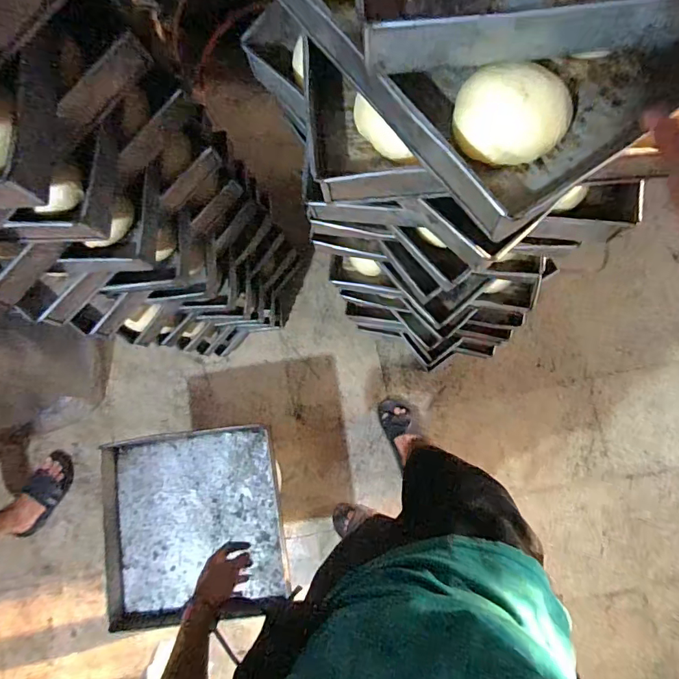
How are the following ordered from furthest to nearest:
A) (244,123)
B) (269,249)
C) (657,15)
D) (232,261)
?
(244,123), (269,249), (232,261), (657,15)

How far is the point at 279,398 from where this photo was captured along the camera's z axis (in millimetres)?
1623

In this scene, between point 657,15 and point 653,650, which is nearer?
point 657,15

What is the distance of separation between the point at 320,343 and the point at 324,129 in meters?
1.10

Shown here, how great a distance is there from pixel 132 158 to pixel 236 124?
1259 millimetres

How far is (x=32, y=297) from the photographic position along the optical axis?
2.707 ft

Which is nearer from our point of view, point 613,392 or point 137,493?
point 137,493

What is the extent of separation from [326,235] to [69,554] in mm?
1561

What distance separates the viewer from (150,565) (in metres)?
1.19

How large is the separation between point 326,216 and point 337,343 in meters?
0.96

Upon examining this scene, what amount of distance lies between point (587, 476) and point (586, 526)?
0.15 metres

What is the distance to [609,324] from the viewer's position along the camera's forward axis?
1.51m

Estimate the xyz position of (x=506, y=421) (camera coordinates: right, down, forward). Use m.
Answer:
(0.535, 0.264, 1.527)

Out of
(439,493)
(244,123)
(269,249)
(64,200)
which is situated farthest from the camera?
(244,123)

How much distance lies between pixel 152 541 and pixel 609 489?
53.11 inches

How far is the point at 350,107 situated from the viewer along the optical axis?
0.54 m

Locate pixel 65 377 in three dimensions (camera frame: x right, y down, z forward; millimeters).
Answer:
(-941, 131, 1635)

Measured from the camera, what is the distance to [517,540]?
0.61m

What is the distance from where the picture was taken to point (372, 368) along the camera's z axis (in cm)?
158.4

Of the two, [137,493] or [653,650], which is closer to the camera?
[137,493]

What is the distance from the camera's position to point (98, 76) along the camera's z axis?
1.803 ft

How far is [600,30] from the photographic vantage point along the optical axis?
37.4cm

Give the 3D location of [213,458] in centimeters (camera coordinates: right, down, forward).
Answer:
(-31.8, 30.2, 120.3)
